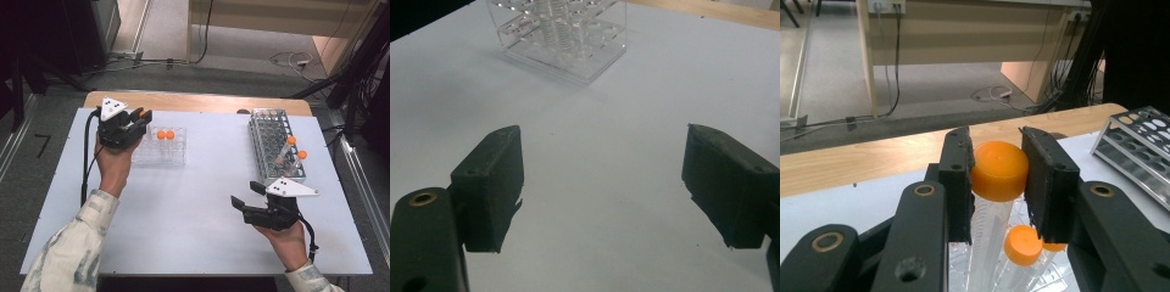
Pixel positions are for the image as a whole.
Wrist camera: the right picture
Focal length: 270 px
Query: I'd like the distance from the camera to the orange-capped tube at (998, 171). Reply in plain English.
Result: In camera coordinates, the orange-capped tube at (998, 171) has a depth of 9.7 cm.
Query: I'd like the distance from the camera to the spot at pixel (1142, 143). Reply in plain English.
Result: The camera sees the spot at pixel (1142, 143) at a depth of 39.0 cm.
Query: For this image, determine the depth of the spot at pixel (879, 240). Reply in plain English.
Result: In this image, the depth of the spot at pixel (879, 240) is roughly 6.7 cm.
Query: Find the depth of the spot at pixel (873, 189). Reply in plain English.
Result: Along the camera's viewing axis, the spot at pixel (873, 189) is 31.6 cm out.
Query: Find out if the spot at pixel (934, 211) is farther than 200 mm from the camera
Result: No.
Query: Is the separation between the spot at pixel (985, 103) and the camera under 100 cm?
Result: No.
